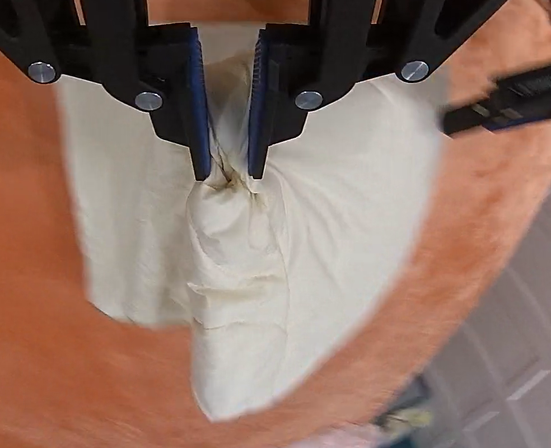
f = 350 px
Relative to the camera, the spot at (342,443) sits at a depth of 48 inches.
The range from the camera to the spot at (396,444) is 70 inches.
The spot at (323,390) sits 32 inches from the camera.
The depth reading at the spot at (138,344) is 17 inches.
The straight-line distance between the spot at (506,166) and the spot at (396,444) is 79 inches.
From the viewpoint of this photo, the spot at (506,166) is 18 inches away.
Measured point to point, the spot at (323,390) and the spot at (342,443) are 25 inches apart.
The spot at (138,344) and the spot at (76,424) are 14 inches apart.
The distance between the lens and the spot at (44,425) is 20 inches.
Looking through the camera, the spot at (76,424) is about 21 inches away.
